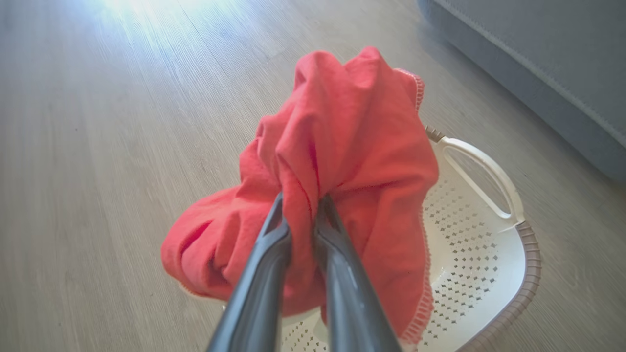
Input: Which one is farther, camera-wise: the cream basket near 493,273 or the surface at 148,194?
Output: the surface at 148,194
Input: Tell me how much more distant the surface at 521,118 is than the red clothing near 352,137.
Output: 34.3 centimetres
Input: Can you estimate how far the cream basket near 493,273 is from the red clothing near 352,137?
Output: 27.7 centimetres
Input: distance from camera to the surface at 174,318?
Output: 40.1 centimetres
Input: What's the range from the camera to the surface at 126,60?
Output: 66.0 centimetres
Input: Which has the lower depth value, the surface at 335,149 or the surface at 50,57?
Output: the surface at 335,149
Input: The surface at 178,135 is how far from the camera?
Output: 53.6 centimetres
